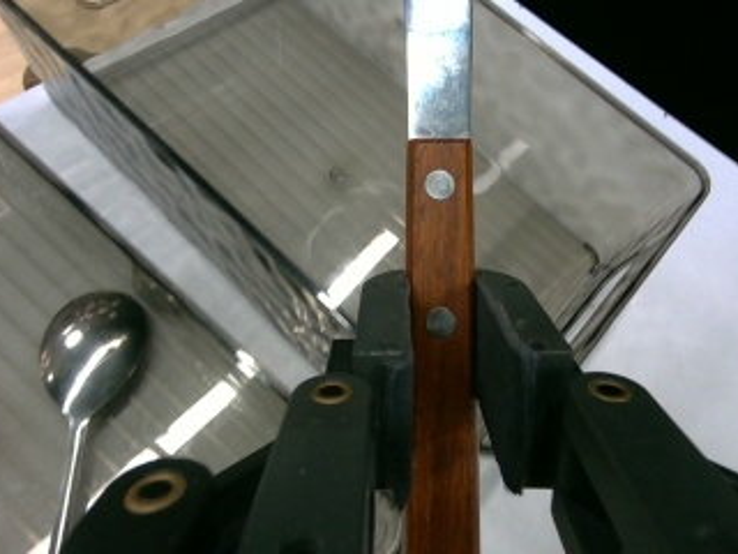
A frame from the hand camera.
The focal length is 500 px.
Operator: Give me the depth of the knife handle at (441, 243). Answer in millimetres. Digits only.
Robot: 86
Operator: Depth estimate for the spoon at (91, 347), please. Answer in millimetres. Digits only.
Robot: 201
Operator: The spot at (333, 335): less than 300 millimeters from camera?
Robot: Yes
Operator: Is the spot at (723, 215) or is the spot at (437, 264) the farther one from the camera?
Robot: spot at (723, 215)
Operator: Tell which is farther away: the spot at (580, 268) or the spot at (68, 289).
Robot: spot at (580, 268)
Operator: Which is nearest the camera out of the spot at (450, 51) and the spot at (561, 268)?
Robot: spot at (450, 51)
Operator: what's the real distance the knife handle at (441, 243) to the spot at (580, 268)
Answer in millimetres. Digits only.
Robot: 197
